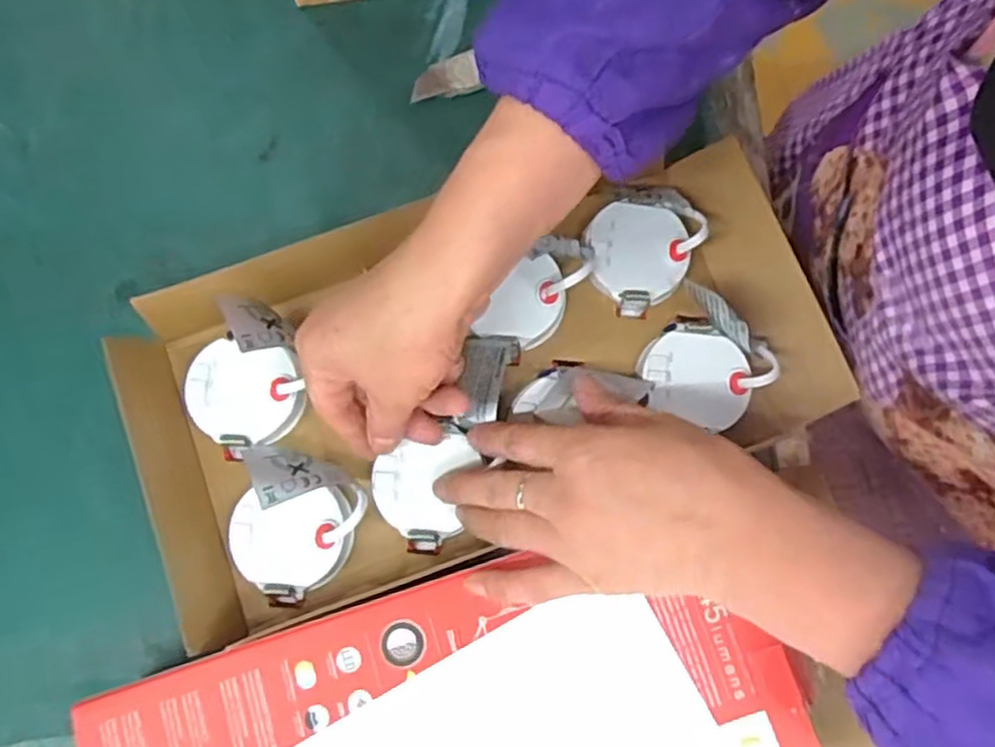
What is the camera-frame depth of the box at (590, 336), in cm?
39.1
